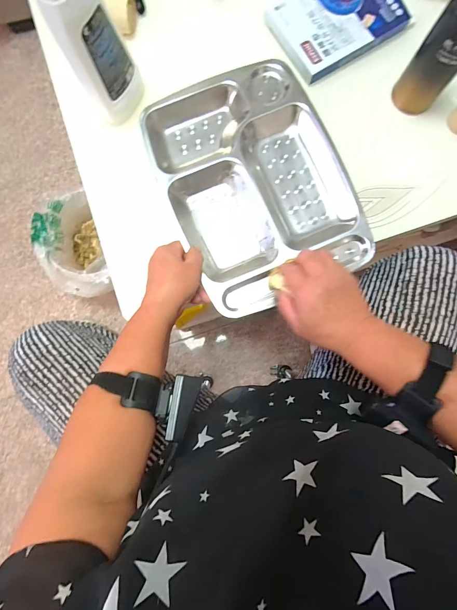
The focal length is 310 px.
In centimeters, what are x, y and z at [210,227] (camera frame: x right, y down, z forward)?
(-2.6, -11.3, 45.4)

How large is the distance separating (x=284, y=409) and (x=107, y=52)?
19.17 inches

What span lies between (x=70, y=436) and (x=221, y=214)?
33.4 centimetres

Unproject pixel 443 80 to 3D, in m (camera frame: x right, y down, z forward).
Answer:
(0.288, -0.302, 0.416)

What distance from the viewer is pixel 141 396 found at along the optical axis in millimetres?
309

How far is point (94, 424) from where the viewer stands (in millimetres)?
286

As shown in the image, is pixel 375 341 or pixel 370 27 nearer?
pixel 375 341

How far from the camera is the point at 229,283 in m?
0.420

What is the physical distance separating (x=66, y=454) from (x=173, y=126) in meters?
0.439

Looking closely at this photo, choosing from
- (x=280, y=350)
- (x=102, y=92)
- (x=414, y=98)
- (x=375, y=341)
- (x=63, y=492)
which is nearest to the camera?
(x=63, y=492)

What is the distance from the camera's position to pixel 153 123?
44.8cm

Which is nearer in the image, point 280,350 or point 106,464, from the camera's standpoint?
point 106,464

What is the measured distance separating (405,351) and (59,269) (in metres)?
0.671

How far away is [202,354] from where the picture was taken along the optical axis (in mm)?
852

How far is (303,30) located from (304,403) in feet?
1.756

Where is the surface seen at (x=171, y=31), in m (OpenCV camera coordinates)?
(-0.091, -0.436, 0.494)

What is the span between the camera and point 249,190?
447 mm

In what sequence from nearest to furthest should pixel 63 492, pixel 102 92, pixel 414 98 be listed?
pixel 63 492
pixel 102 92
pixel 414 98

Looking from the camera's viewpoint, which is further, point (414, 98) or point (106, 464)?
point (414, 98)

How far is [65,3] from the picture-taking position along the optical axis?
30.6cm

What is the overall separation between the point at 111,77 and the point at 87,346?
35.4 cm

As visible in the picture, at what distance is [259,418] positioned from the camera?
385mm

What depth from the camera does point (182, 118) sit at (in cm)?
45.5
